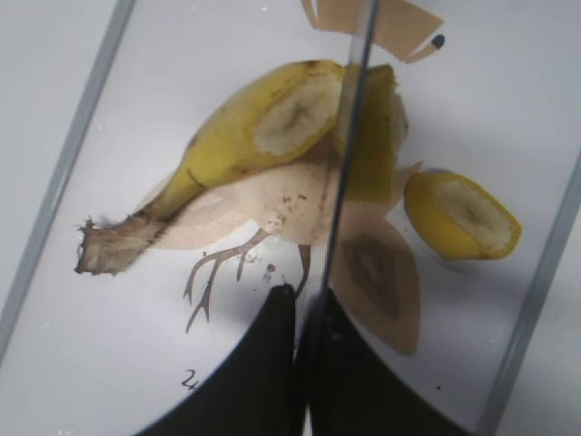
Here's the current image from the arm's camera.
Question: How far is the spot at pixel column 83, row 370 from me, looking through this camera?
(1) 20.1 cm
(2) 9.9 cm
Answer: (1)

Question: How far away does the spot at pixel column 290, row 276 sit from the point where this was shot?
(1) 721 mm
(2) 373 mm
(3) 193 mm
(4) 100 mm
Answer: (3)

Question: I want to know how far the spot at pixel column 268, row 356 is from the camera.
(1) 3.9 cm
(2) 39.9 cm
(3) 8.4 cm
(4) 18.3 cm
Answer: (3)

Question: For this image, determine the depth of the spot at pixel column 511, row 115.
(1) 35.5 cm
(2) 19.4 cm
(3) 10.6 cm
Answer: (2)

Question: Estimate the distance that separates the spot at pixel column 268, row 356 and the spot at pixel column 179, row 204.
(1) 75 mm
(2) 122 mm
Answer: (2)

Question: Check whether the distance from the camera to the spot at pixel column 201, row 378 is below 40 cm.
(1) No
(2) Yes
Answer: (2)

